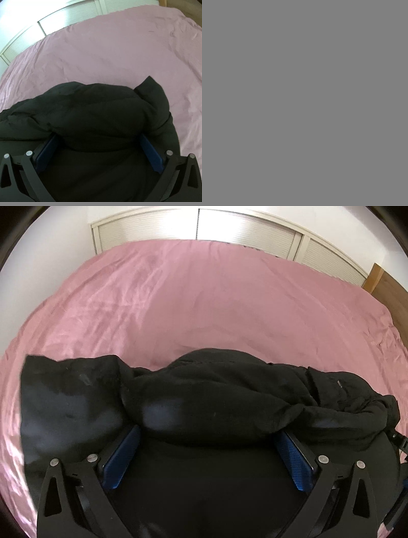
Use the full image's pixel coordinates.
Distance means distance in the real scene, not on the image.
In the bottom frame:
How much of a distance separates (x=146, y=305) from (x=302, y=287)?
567mm

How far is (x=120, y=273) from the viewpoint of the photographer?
364 millimetres

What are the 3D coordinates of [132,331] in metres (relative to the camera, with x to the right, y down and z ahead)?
(-0.139, -0.089, 0.252)

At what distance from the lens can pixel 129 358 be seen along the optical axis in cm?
22.5

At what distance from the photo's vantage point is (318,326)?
1.150 ft

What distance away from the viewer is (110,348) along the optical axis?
0.745 ft

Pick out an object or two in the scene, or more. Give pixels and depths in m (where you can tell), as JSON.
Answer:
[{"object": "wooden headboard", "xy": [390, 290]}, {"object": "bed", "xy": [204, 313], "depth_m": 0.301}]

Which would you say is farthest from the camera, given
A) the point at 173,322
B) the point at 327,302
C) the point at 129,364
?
the point at 327,302

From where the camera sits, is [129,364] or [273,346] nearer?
[129,364]

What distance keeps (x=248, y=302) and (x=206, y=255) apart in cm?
34.1

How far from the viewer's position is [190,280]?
36.0 centimetres

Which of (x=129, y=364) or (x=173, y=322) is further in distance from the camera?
(x=173, y=322)

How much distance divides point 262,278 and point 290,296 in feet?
0.376

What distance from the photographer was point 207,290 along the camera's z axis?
0.345m

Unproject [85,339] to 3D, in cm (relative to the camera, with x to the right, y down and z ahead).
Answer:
(-24.4, -8.2, 23.0)

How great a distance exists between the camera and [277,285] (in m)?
0.419

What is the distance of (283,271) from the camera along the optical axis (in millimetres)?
489

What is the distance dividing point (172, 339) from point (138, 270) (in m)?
0.359
